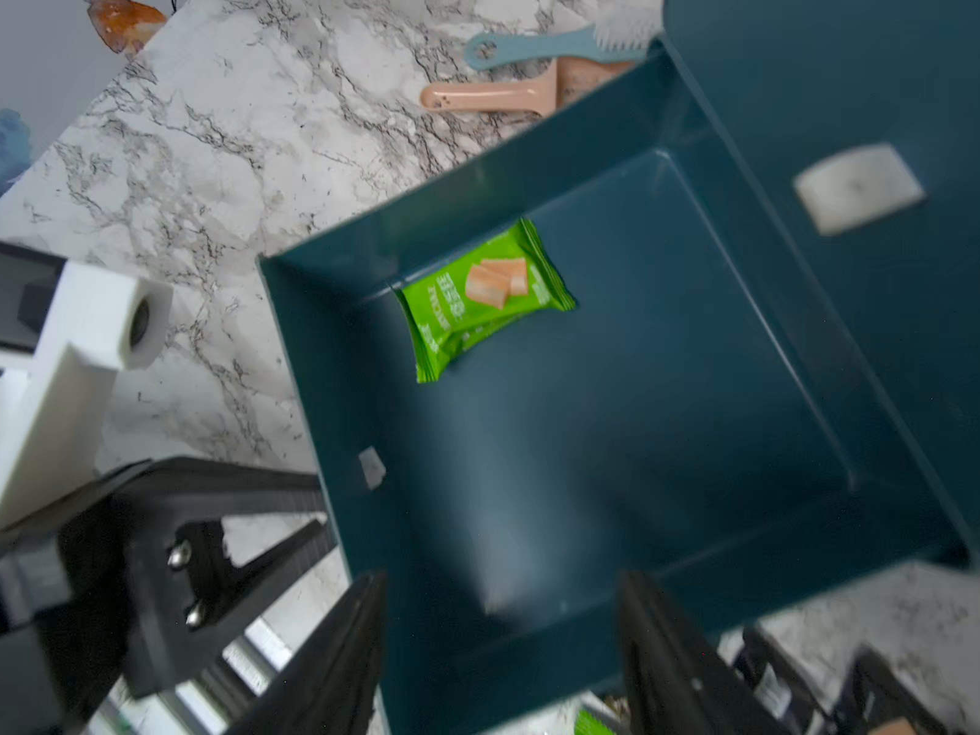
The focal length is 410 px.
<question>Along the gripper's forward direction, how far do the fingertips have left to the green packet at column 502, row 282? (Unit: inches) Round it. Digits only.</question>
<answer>5</answer>
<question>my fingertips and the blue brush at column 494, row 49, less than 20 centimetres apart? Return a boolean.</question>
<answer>False</answer>
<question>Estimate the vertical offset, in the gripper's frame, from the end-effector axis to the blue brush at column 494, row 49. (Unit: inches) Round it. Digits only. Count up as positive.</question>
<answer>6</answer>
